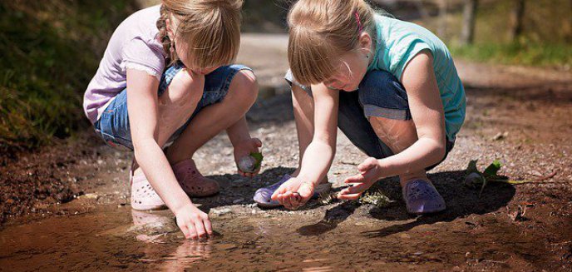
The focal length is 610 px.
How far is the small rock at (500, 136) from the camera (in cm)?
356.1
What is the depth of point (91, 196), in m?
2.965
